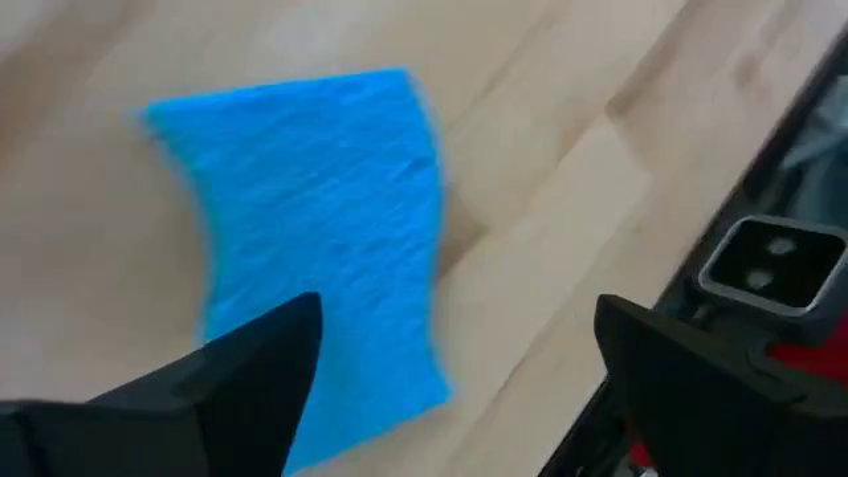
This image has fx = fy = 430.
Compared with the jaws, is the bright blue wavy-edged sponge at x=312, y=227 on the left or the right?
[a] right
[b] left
b
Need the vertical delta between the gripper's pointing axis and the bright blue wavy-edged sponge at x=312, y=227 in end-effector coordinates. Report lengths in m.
0.020 meters up
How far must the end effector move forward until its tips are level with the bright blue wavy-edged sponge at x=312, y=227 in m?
0.013 meters
